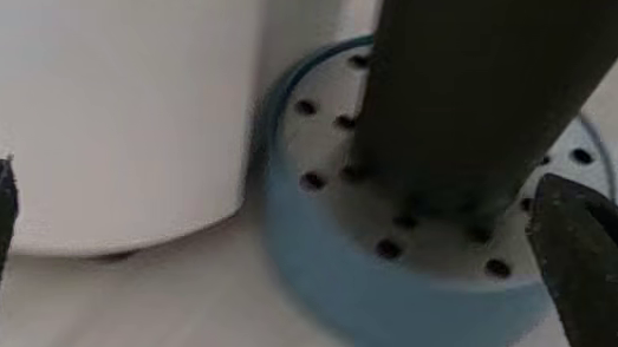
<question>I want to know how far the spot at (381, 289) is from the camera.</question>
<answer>Roughly 0.26m from the viewpoint.</answer>
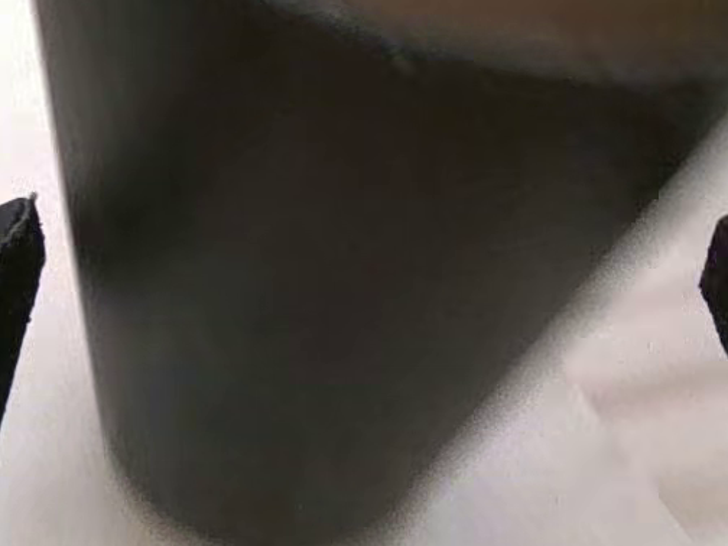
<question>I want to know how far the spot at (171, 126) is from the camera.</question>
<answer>Roughly 0.08m from the viewpoint.</answer>
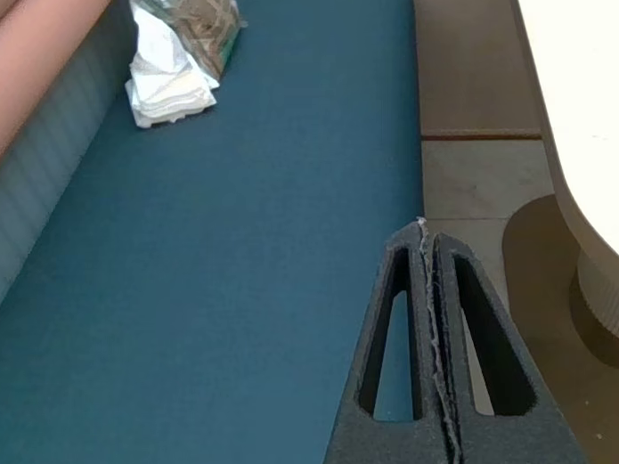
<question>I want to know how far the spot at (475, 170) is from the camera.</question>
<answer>Roughly 1.54m from the viewpoint.</answer>
